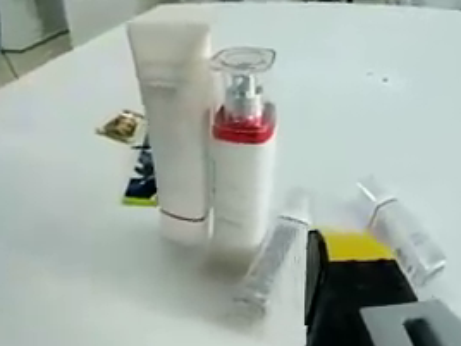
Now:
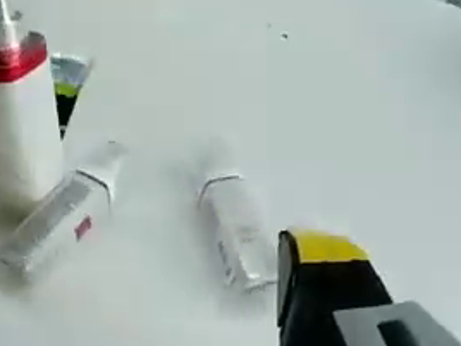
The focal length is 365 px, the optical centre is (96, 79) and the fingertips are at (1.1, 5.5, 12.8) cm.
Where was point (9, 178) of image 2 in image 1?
[234, 231]
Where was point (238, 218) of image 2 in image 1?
[408, 228]
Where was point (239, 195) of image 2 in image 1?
[404, 211]
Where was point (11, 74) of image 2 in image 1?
[259, 137]
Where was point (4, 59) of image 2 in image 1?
[253, 125]
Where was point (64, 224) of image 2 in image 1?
[286, 261]
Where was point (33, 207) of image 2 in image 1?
[255, 252]
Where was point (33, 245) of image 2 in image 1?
[268, 282]
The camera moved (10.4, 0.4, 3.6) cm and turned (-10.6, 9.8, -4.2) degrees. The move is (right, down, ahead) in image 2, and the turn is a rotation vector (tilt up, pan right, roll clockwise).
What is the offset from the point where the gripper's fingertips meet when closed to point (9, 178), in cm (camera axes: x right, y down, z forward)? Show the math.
Same point in image 1: (234, 231)
Lens distortion: too large to triangulate
Depth ≈ 21.9 cm
Right of the camera ≈ -5.5 cm
Down from the camera ≈ 6.2 cm
Offset = (right, down, depth) − fingertips = (-5.5, 6.2, 21.9) − (1.1, 5.5, 12.8) = (-6.6, 0.7, 9.1) cm
Between the fingers? no
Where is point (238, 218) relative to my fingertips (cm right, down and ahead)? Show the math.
Same point in image 1: (408, 228)
Lens distortion: too large to triangulate
Depth ≈ 20.0 cm
Right of the camera ≈ 8.7 cm
Down from the camera ≈ 8.6 cm
Offset = (right, down, depth) − fingertips = (8.7, 8.6, 20.0) − (1.1, 5.5, 12.8) = (7.6, 3.1, 7.2) cm
Between the fingers? no
